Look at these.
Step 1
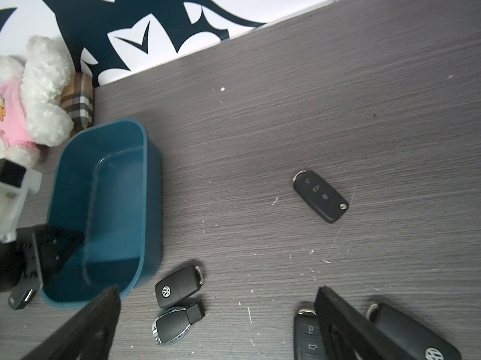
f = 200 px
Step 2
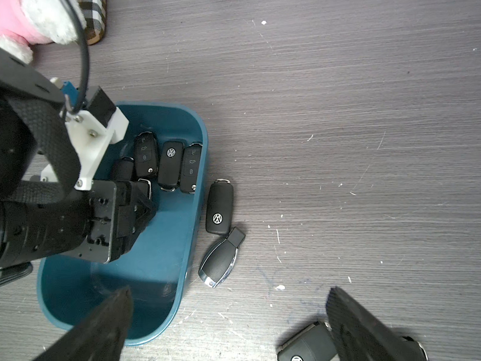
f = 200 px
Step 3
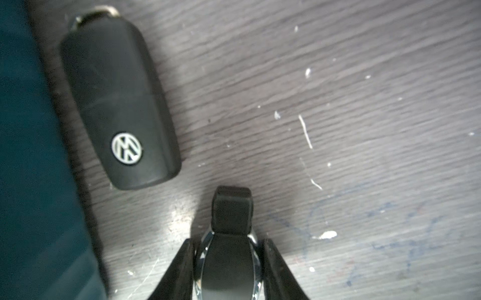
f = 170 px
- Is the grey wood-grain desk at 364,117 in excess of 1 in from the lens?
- yes
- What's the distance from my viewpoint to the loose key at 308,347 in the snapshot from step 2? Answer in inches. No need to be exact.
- The loose key at 308,347 in the snapshot from step 2 lies at roughly 9 in from the camera.
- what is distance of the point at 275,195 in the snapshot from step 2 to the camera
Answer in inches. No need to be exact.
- Measured from the camera, the point at 275,195 in the snapshot from step 2 is 11 in away.
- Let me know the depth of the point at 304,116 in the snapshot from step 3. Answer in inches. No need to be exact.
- From where the picture was taken, the point at 304,116 in the snapshot from step 3 is about 3 in away.
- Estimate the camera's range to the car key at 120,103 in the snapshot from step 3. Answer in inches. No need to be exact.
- Looking through the camera, the car key at 120,103 in the snapshot from step 3 is about 3 in away.
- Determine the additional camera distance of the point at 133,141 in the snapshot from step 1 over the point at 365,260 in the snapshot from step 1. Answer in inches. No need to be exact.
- The extra depth of the point at 133,141 in the snapshot from step 1 over the point at 365,260 in the snapshot from step 1 is 4 in.
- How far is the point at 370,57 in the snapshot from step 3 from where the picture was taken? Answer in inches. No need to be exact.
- Along the camera's viewing axis, the point at 370,57 in the snapshot from step 3 is 3 in out.
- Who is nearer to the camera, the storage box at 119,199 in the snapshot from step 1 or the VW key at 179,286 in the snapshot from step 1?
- Between the storage box at 119,199 in the snapshot from step 1 and the VW key at 179,286 in the snapshot from step 1, the lens is nearest to the VW key.
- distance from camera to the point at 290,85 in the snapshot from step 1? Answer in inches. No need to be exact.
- Looking through the camera, the point at 290,85 in the snapshot from step 1 is about 13 in away.
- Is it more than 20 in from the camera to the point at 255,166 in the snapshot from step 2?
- no
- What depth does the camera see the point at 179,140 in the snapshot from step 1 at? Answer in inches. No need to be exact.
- From where the picture was taken, the point at 179,140 in the snapshot from step 1 is about 14 in away.
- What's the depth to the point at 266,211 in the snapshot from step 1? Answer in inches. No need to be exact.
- The point at 266,211 in the snapshot from step 1 sits 11 in from the camera.
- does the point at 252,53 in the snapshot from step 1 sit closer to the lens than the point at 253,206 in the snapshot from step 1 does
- no
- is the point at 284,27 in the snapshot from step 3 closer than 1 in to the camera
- no
